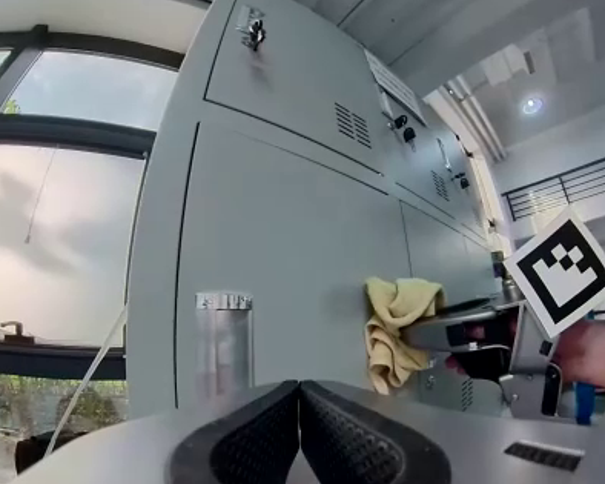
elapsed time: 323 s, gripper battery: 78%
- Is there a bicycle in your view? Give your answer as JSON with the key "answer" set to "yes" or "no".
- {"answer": "no"}
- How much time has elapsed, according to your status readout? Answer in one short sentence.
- The elapsed time is 323 s.
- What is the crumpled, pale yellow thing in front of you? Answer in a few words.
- A yellow cloth
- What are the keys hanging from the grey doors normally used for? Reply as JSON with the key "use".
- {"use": "locking and unlocking the doors"}
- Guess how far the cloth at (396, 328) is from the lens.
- approximately 216 mm
